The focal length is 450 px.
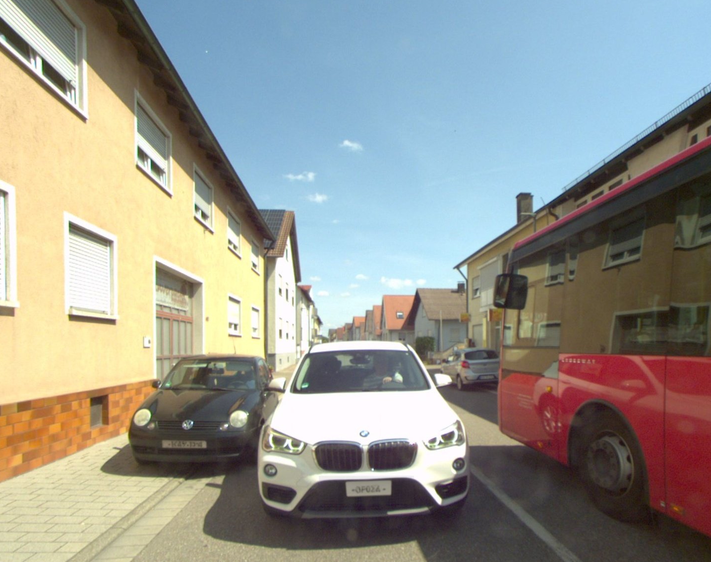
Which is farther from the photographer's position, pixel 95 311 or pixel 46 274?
pixel 95 311

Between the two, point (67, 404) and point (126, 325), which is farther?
point (126, 325)

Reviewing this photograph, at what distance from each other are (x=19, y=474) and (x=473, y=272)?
25852mm

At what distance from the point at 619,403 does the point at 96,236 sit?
7.48 meters

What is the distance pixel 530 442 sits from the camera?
5059 millimetres

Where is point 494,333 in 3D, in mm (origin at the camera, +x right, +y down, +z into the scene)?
(7655, 2942, 24436)

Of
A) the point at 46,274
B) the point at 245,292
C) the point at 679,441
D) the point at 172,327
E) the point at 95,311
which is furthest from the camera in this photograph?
the point at 245,292

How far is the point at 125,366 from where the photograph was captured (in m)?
7.95

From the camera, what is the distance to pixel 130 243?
8.52 m

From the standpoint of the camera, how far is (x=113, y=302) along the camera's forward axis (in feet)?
25.4

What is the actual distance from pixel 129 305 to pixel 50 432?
118 inches

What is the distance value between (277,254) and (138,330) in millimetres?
18571

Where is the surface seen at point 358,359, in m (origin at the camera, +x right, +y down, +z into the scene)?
(0.03, 0.92, 5.15)

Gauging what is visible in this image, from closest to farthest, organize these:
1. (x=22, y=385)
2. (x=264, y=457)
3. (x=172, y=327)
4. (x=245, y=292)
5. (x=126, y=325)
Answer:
(x=264, y=457) < (x=22, y=385) < (x=126, y=325) < (x=172, y=327) < (x=245, y=292)

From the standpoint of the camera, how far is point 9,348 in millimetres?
5276

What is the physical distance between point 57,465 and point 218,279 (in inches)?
353

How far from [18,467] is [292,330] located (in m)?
30.1

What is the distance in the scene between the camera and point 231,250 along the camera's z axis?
1687 cm

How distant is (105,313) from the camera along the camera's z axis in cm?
756

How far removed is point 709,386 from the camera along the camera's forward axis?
8.77ft

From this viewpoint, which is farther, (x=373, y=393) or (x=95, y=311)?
(x=95, y=311)

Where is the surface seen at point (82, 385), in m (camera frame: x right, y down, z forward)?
(-4.06, 1.57, 6.65)

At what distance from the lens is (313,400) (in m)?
5.71
